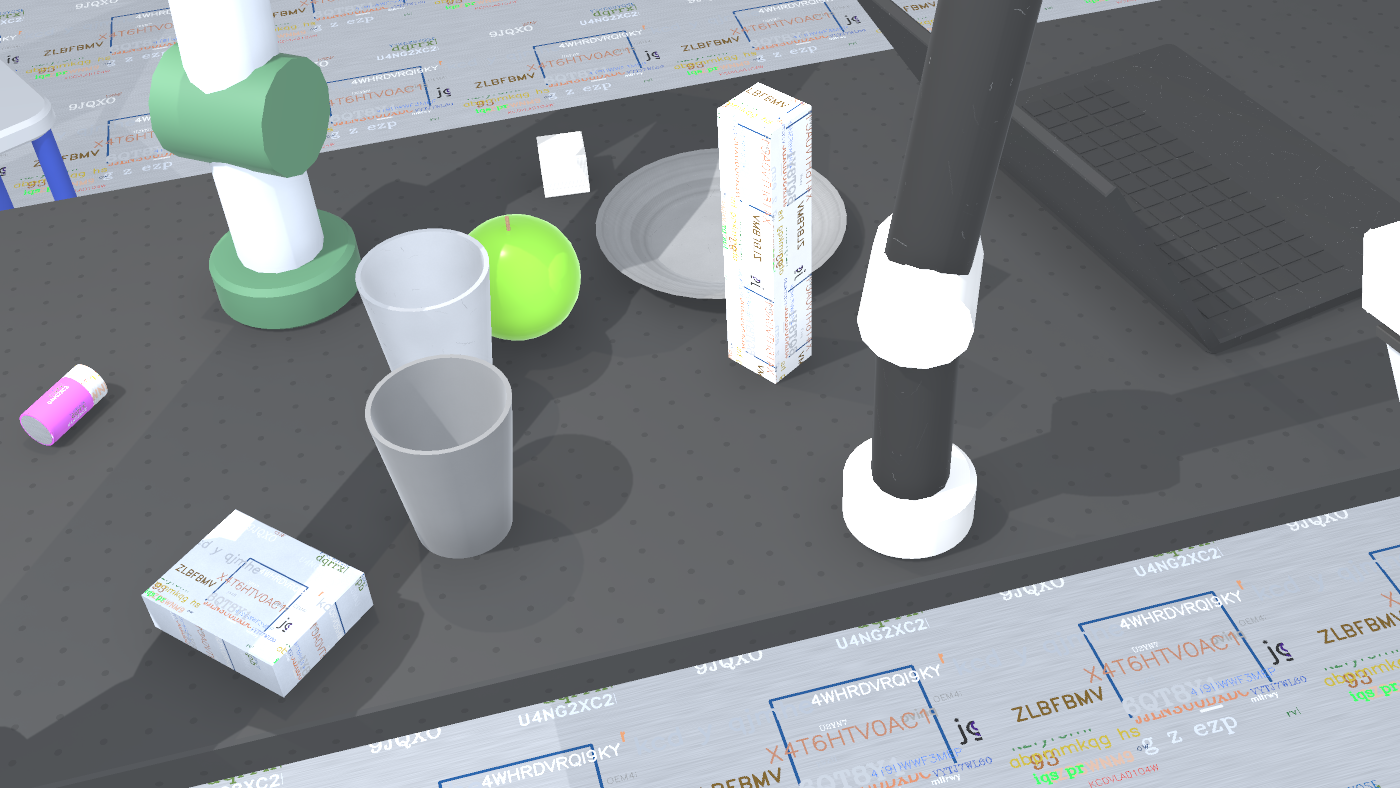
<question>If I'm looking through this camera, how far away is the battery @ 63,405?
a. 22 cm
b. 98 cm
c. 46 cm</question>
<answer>b. 98 cm</answer>
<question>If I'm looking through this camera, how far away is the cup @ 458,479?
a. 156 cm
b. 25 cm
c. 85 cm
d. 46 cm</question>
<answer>c. 85 cm</answer>
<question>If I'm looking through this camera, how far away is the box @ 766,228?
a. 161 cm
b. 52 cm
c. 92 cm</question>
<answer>c. 92 cm</answer>
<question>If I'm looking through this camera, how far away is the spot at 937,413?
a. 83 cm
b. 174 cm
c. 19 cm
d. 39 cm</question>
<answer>a. 83 cm</answer>
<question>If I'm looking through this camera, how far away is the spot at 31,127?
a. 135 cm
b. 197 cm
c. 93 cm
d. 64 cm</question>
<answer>b. 197 cm</answer>
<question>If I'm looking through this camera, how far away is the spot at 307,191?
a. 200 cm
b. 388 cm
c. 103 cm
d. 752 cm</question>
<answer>c. 103 cm</answer>
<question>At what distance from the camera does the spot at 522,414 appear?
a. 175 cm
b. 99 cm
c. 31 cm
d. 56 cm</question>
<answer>b. 99 cm</answer>
